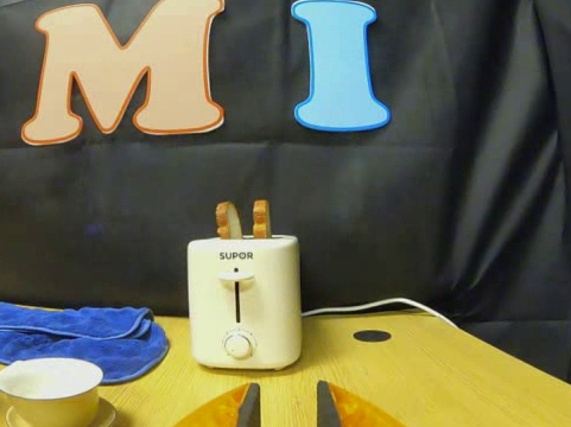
Operator: If the camera may only move in a straight line, which of the white toaster or the teacup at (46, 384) is the longer trip to bump?
Robot: the white toaster
Operator: Which direction, right or left, is a sideways-moving arm going if it passes over the white toaster before the teacup?
Robot: left
Operator: If the blue towel at (109, 337) swapped spots with whatever lies at the centre of the frame, would the blue towel at (109, 337) head left or right?
Robot: right
Operator: A list sorted from nearest to farthest from the camera puts the teacup before the white toaster. Is that order correct or wrong?
Robot: correct
Operator: To slide the blue towel at (109, 337) to the horizontal centre of the photo, which way should it move, right or left?
Robot: right
Operator: With the camera turned upside down around its lens axis, which side of the teacup would the white toaster be on, left or right?
Robot: left
